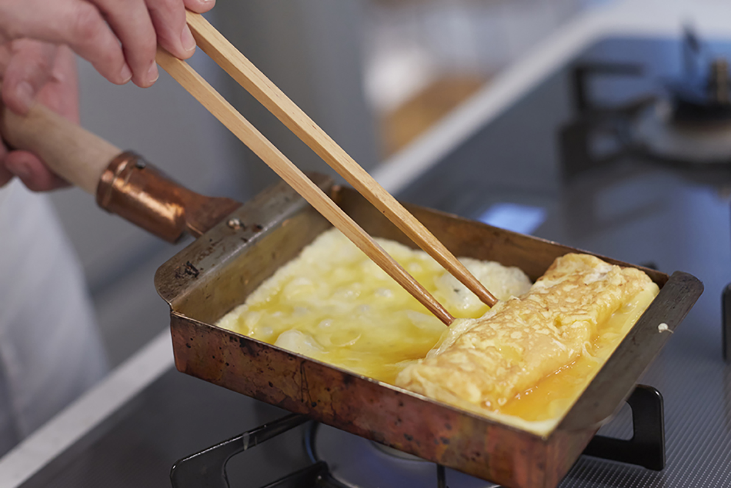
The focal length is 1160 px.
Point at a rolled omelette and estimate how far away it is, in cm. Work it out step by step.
Location: (526, 335)
Edge pixels: (418, 392), (637, 269)
Size in the image = √((637 − 418)² + (392 − 269)²) = 251 px
True size ≈ 10.9 cm
Distance from the camera = focal length × true size / size in the image = 1160 × 10.9 / 251 = 50.4 cm
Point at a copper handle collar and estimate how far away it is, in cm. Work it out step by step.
Location: (156, 200)
Edge pixels: (99, 178), (218, 222)
Size in the image = √((218 − 99)² + (222 − 178)²) = 127 px
True size ≈ 6.6 cm
Distance from the camera = focal length × true size / size in the image = 1160 × 6.6 / 127 = 60.3 cm
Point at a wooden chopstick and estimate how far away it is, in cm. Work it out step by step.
Location: (326, 149)
Edge pixels: (187, 19), (493, 304)
Size in the image = √((493 − 187)² + (304 − 19)²) = 418 px
True size ≈ 19.2 cm
Distance from the camera = focal length × true size / size in the image = 1160 × 19.2 / 418 = 53.3 cm
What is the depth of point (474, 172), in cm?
85.4
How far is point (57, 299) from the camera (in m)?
0.823
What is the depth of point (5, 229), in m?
0.783
